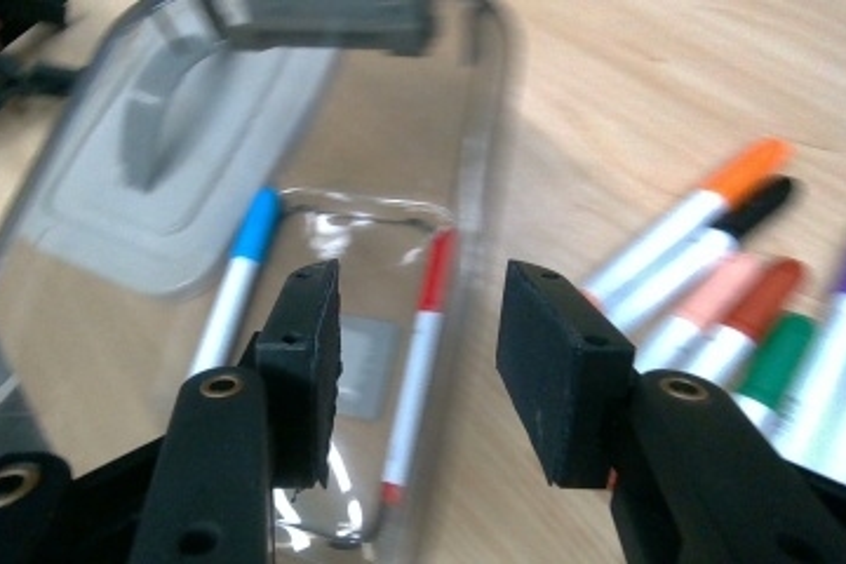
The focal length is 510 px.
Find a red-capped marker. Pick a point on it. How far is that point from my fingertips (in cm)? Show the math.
Where the fingertips would meet: pixel (410, 311), depth: about 11.2 cm
Red-capped marker: pixel (424, 339), depth: about 24.7 cm
Ahead = object depth - fingertip depth = 24.7 - 11.2 = 13.5 cm
Right of the fingertips: about 1.7 cm
Down from the fingertips: about 2.2 cm
Total distance = sqrt(ahead^2 + right^2 + down^2) = sqrt(13.5^2 + 1.7^2 + 2.2^2) = 13.8 cm
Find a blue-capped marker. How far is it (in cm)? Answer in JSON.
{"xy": [247, 252], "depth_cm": 28.9}
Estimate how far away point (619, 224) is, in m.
0.267
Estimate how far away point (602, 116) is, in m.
0.293
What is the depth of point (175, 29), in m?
0.217
